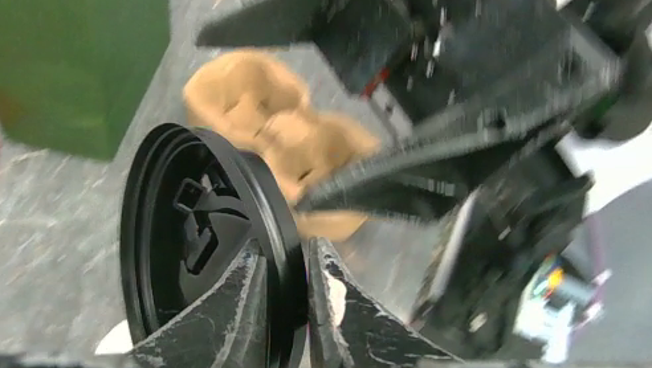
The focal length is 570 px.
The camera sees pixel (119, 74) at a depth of 20.8in.
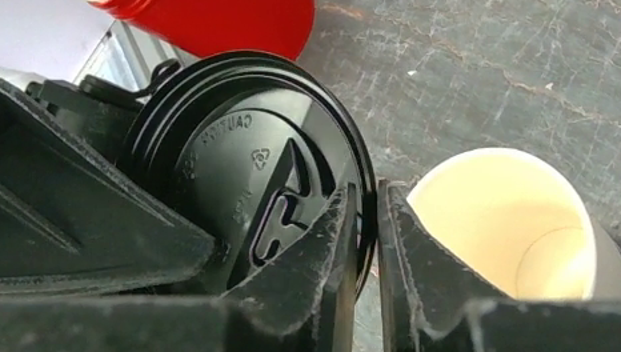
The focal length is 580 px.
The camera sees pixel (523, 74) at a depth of 13.6in.
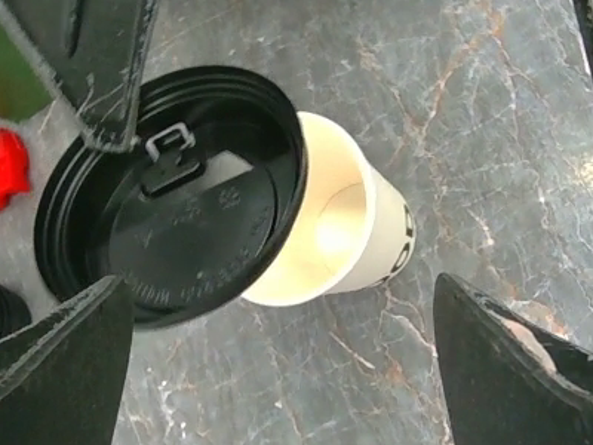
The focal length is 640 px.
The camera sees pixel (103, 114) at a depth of 8.2in.
